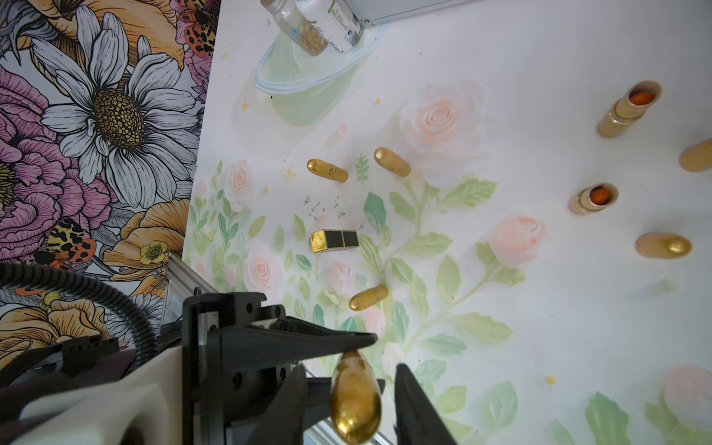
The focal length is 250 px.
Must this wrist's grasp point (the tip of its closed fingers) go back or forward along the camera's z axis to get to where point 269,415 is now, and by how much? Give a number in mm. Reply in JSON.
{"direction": "back", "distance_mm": 27}

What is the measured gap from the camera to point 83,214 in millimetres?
503

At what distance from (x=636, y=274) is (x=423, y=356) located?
21.0 centimetres

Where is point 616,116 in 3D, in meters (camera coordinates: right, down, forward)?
(0.204, -0.083, 0.191)

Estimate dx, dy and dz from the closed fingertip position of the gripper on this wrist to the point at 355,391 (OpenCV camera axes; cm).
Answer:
(0.2, 0.6, 0.1)

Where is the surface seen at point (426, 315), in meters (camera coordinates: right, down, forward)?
(0.093, 0.094, 0.303)

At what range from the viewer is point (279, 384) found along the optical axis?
16.6 cm

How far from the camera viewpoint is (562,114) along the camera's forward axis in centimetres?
23.6

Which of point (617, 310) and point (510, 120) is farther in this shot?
point (510, 120)

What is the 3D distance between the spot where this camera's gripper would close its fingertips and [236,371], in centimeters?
6.9

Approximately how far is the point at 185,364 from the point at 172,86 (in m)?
0.646

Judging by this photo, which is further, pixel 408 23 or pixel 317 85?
pixel 317 85

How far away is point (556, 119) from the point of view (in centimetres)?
23.8

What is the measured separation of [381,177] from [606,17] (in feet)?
0.800

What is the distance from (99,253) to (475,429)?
752 millimetres

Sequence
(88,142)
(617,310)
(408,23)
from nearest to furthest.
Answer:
1. (617,310)
2. (408,23)
3. (88,142)

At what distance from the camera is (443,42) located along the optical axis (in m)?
0.294

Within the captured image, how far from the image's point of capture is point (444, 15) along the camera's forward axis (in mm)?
293

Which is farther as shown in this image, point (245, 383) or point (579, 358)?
point (579, 358)

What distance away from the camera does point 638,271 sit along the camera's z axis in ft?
0.686

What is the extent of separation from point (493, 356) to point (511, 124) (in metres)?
0.228

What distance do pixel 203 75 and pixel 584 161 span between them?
2.433 feet

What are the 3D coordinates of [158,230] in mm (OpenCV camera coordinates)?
(-475, -4, 619)

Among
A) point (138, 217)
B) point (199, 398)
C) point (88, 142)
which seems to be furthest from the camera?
point (138, 217)

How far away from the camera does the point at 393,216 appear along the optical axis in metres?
0.327

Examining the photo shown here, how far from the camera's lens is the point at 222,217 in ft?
1.750

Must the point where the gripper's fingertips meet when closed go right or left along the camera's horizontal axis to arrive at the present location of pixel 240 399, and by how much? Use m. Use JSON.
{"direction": "left", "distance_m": 0.060}
